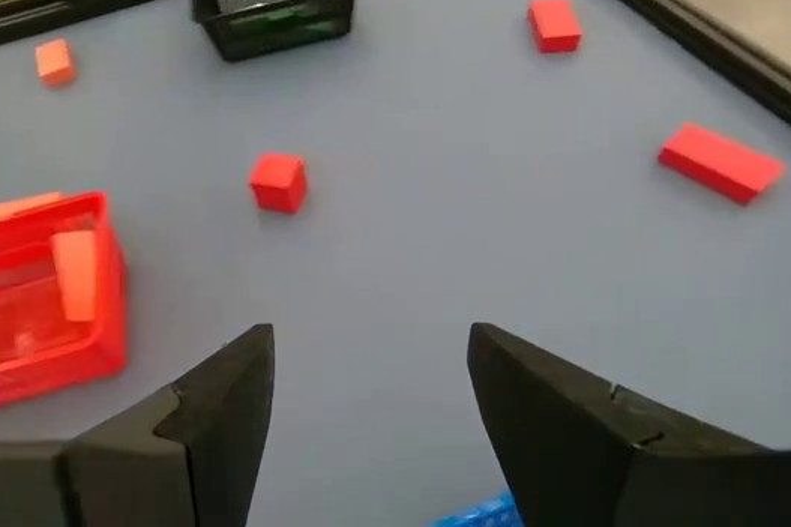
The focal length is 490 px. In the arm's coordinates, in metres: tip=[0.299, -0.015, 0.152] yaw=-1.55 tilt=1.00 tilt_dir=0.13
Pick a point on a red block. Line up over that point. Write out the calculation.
Red block: pixel (701, 153)
Spot straight below the gripper: (399, 485)
Gap right in the picture ≈ 0.205 m
Gap up in the picture ≈ 0.183 m
Picture right, in the arm's axes = (cos(yaw), sin(yaw)) = (cos(-1.55), sin(-1.55)) = (0.021, -1.000)
Picture up, in the arm's axes = (-sin(yaw), cos(yaw)) = (1.000, 0.021)
Move = gap right · picture right + gap up · picture up = 0.205 · (0.021, -1.000) + 0.183 · (1.000, 0.021) = (0.187, -0.201) m
New position = tip + move = (0.299, -0.015) + (0.187, -0.201) = (0.486, -0.216) m
Length of the move = √(0.187² + (-0.201)²) = 0.275 m
Lined up before moving (within 0.02 m)? 0.275 ≥ 0.02, so no
